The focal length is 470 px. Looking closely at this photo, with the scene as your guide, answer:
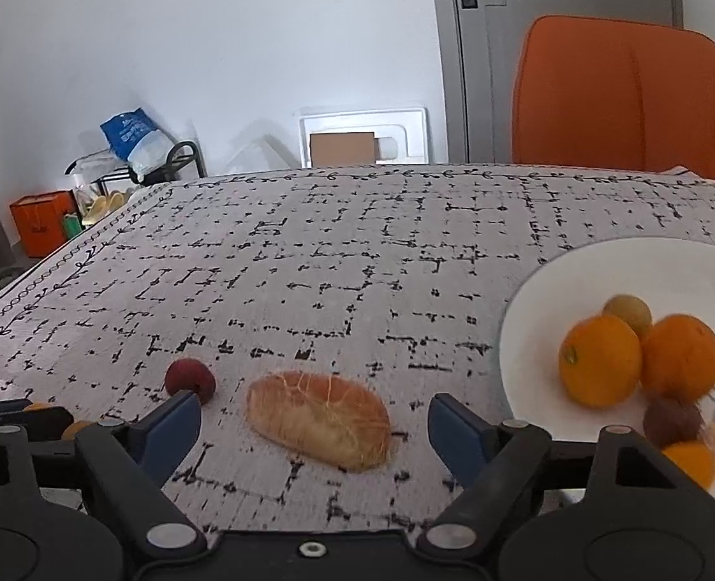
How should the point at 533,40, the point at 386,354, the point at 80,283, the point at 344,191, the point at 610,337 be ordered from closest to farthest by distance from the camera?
the point at 610,337, the point at 386,354, the point at 80,283, the point at 344,191, the point at 533,40

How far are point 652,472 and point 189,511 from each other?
16.8cm

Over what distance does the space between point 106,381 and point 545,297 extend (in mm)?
240

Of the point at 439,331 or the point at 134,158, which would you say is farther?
the point at 134,158

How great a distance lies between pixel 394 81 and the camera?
157.6 cm

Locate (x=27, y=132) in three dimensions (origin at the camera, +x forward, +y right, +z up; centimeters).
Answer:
(198.8, -174.1, 85.1)

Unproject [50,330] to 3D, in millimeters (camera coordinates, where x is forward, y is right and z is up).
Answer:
(282, -213, -29)

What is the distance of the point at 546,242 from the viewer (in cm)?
31.0

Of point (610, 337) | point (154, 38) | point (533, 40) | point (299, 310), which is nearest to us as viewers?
point (610, 337)

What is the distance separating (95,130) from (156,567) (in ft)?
7.799

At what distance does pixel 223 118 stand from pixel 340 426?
1850 mm

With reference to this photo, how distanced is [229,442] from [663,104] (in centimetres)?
76.6

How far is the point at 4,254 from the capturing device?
7.277 ft

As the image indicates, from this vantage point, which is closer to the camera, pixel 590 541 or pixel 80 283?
pixel 590 541

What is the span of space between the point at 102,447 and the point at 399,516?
0.398 feet

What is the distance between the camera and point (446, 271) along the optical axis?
0.293 m

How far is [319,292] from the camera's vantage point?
0.290 metres

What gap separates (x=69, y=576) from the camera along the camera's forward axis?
0.135 ft

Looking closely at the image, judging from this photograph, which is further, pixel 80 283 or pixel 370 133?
pixel 370 133

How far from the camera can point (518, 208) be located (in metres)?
0.358

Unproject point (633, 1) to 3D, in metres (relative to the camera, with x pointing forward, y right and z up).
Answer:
(1.188, 0.964, 0.960)

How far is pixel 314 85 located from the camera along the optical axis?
164.6 cm

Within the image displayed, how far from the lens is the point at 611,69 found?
59.8 cm
